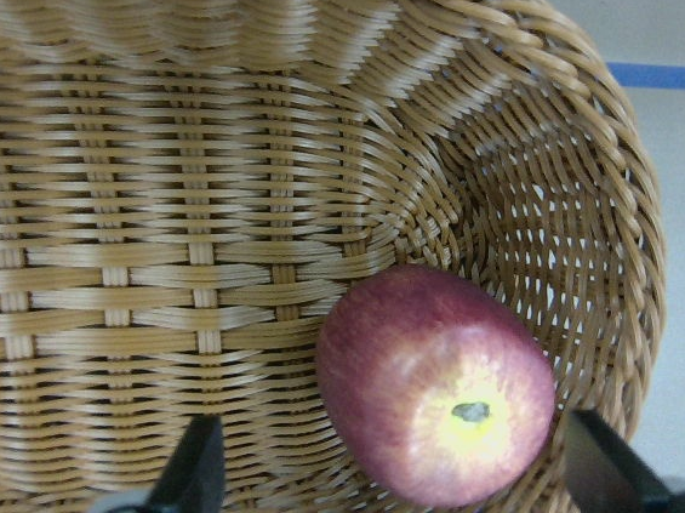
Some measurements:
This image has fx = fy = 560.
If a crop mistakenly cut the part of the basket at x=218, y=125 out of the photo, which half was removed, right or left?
Left
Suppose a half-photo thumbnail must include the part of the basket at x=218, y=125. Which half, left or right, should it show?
Left
